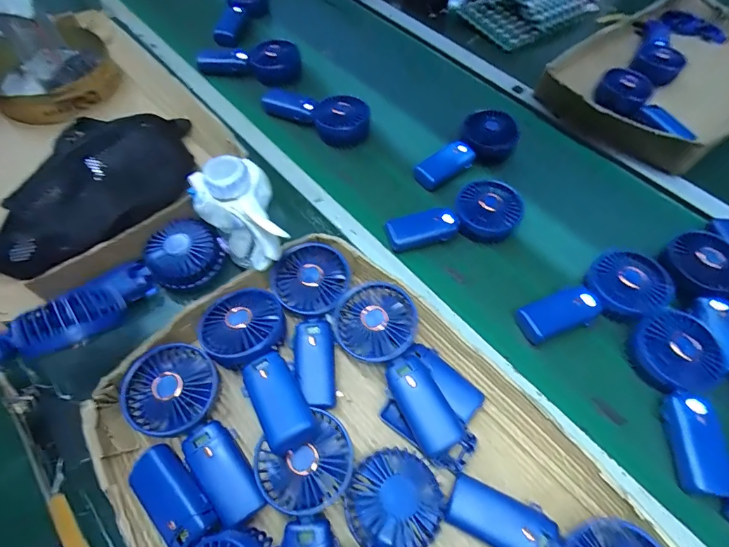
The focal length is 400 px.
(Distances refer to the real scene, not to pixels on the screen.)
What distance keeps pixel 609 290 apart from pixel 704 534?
25.4cm

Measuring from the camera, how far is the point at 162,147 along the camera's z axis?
0.529 m

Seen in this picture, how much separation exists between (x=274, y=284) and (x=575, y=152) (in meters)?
0.482

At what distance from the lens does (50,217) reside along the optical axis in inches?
19.10

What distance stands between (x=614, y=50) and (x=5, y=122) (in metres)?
1.086

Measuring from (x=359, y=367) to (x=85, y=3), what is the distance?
0.854m

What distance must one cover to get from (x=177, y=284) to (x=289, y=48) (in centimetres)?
45.8

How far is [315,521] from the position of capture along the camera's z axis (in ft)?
1.145

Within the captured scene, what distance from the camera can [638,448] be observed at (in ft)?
1.423

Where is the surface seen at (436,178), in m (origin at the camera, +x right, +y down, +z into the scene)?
(0.104, -0.137, 0.585)

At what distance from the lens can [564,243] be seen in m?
0.631

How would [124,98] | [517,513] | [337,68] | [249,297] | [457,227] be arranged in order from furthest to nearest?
1. [337,68]
2. [124,98]
3. [457,227]
4. [249,297]
5. [517,513]

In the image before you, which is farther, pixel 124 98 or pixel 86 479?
pixel 124 98

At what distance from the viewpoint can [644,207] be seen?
1.917 feet

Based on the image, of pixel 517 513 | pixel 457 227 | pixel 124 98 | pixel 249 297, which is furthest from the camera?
pixel 124 98

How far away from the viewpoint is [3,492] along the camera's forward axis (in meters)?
0.866

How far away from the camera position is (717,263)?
495mm

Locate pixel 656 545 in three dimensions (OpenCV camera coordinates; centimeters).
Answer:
(23.8, 22.2, 33.0)

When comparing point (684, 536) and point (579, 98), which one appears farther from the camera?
point (579, 98)

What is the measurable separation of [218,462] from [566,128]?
72.2 cm

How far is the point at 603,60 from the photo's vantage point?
2.675 ft

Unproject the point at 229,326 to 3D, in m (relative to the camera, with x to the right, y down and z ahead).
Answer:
(-0.139, 0.054, 0.415)

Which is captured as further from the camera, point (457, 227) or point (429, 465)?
point (457, 227)
